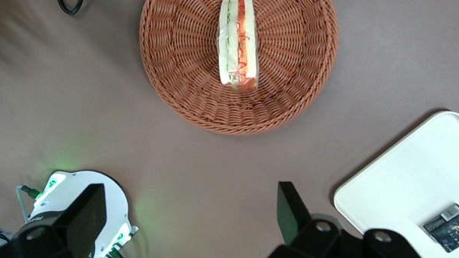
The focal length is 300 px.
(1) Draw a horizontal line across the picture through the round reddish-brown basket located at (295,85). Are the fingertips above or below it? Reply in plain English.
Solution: The fingertips appear below the round reddish-brown basket located at (295,85) in the picture.
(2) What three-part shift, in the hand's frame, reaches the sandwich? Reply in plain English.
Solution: In the tool frame, the sandwich is offset from the fingertips by 24 mm right, 78 mm up and 254 mm forward.
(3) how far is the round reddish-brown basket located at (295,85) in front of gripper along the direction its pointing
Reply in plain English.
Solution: The fingertips would come level with the round reddish-brown basket after a forward move of 319 mm.
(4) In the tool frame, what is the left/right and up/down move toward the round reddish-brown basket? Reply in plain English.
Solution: To aim the arm at the round reddish-brown basket, jog it 121 mm right and 5 mm up.
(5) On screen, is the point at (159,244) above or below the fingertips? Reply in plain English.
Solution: In the image, the point at (159,244) is below the fingertips.
